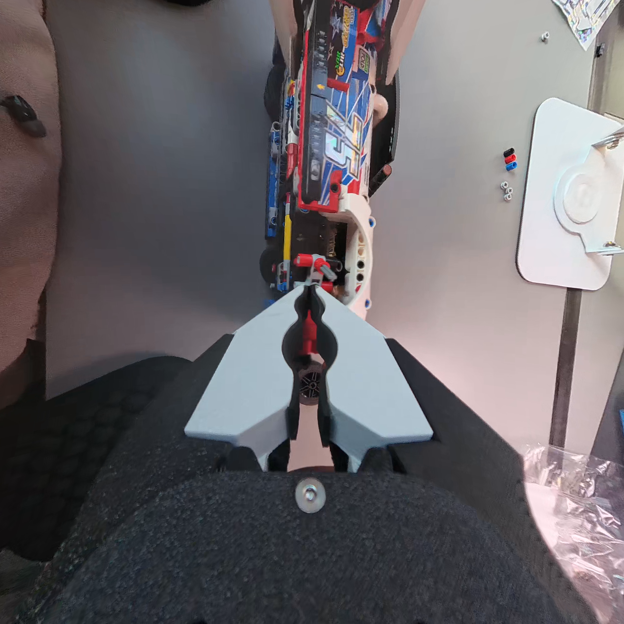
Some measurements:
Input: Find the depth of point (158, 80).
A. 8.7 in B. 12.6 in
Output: A
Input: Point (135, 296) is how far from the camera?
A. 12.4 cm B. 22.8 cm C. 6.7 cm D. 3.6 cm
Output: B
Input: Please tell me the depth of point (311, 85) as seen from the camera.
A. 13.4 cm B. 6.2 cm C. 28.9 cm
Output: A
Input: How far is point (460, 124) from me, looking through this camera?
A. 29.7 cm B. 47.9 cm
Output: A
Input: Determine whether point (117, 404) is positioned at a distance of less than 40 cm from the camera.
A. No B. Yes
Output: B
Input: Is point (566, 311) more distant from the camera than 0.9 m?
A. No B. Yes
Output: A
